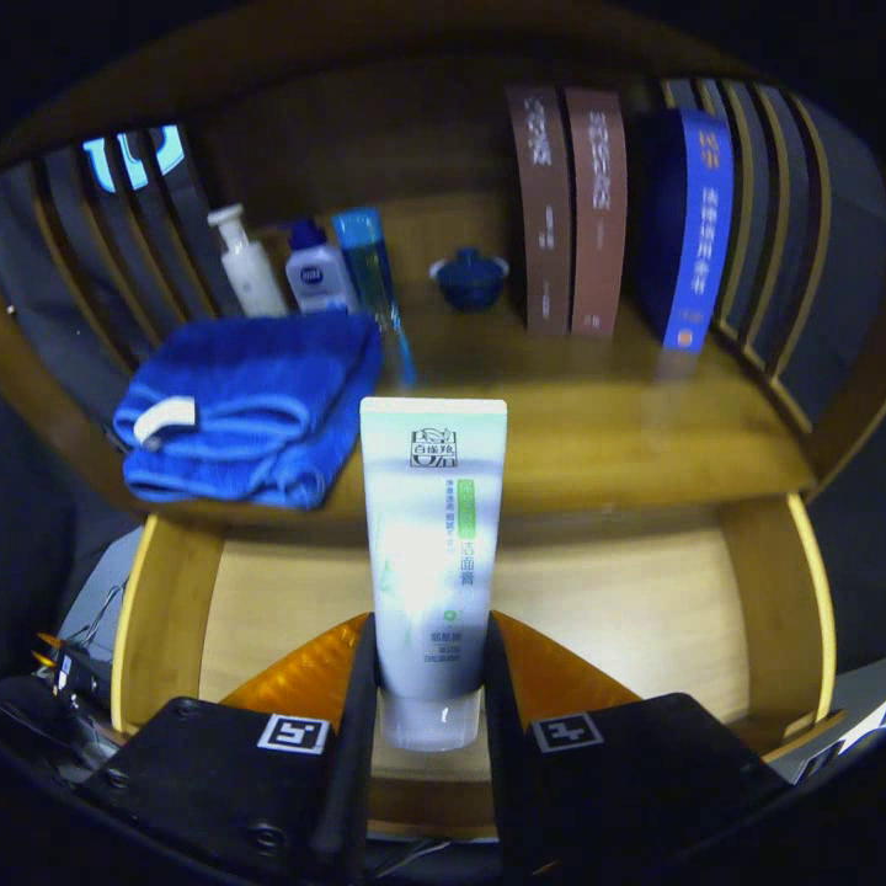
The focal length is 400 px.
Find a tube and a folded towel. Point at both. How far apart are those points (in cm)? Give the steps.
Tube: pixel (432, 542), depth ≈ 11.2 cm
Folded towel: pixel (246, 406), depth ≈ 22.6 cm
Offset across the image ≈ 13.0 cm
Depth offset = 22.6 - 11.2 = 11.4 cm
Straight-line distance = √(offset across the image² + depth offset²) = √(13.0² + 11.4²) = 17.3 cm
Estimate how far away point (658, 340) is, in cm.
30.4
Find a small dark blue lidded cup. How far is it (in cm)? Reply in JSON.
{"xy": [470, 278], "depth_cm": 32.5}
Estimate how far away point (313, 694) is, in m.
0.083
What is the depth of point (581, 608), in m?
0.286
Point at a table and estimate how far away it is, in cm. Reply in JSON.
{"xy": [622, 431], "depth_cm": 24.5}
